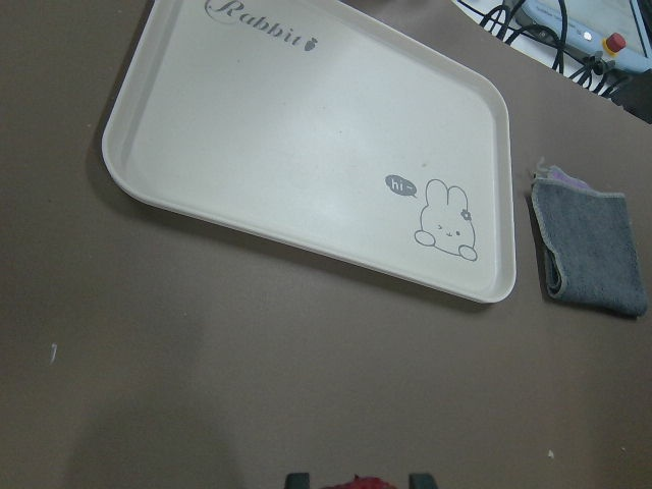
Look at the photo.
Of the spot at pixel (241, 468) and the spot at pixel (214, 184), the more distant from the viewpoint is the spot at pixel (214, 184).
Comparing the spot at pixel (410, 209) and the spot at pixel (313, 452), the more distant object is the spot at pixel (410, 209).
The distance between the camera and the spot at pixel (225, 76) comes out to 32.6 cm.
